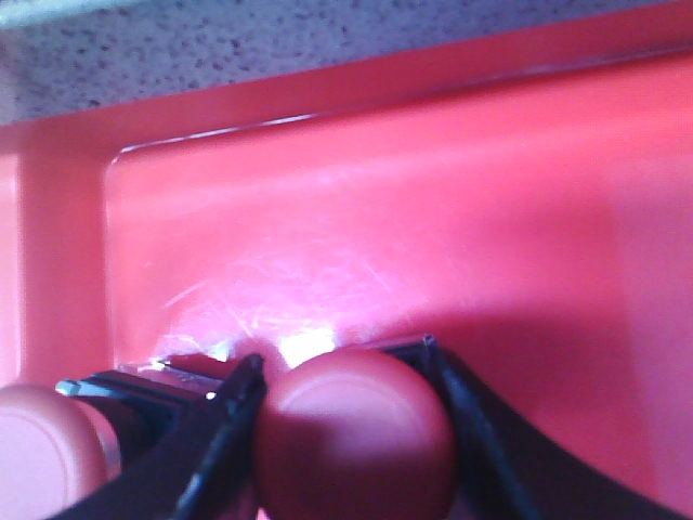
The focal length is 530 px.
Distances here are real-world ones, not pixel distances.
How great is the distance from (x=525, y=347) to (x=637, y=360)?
3.2 cm

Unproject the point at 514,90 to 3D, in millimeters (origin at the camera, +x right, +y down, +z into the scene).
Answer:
(56, -51, 175)

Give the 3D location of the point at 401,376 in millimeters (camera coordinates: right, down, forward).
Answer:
(10, 21, 87)

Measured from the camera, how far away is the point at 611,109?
171mm

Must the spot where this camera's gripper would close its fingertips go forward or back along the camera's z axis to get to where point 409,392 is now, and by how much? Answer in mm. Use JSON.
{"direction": "back", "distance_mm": 31}

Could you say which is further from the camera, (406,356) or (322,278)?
(322,278)

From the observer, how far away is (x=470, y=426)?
0.083 meters

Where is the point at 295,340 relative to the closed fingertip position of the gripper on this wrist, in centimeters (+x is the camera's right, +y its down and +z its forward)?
(-1.9, -0.1, 6.3)

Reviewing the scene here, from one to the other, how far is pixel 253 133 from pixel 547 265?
0.108 m

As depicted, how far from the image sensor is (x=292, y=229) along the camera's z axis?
184mm

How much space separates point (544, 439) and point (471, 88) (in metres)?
0.128

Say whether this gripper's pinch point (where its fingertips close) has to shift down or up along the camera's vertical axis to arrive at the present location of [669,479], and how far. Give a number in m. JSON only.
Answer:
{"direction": "down", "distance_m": 0.035}

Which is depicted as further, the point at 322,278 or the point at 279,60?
the point at 322,278

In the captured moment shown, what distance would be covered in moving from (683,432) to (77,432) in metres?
0.161

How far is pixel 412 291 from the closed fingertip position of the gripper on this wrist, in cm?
6.4

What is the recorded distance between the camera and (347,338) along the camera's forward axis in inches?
6.93

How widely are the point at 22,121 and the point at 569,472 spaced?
153 millimetres

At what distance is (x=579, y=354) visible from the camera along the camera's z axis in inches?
6.46

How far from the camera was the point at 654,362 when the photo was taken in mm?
160

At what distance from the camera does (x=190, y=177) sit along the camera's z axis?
0.630 ft

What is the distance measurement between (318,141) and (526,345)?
96mm

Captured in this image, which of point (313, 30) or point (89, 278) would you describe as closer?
point (313, 30)

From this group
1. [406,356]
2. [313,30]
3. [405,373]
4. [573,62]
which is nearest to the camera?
[405,373]

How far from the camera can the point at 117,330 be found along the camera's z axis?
7.49 inches

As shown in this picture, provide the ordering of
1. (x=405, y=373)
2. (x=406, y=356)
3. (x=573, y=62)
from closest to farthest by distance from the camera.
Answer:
(x=405, y=373)
(x=406, y=356)
(x=573, y=62)

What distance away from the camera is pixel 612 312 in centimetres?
16.4

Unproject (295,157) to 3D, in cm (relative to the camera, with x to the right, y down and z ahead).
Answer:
(-1.7, -3.1, 18.6)
